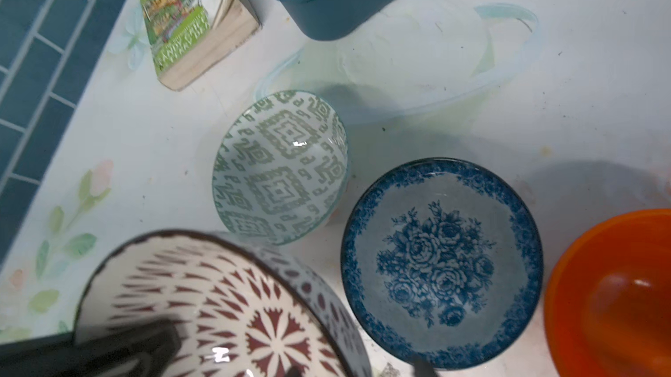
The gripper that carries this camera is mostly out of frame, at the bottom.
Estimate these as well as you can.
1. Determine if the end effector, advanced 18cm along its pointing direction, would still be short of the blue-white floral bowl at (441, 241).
no
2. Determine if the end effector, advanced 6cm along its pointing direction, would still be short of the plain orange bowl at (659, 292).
yes
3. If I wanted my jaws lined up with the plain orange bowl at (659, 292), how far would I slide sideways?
17.8cm to the right
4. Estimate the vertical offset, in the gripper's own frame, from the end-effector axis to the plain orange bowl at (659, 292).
3.2cm down
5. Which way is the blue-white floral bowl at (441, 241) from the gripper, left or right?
right
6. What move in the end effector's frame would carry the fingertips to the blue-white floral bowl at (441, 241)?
6.5cm to the right, 3.4cm down, 12.6cm forward
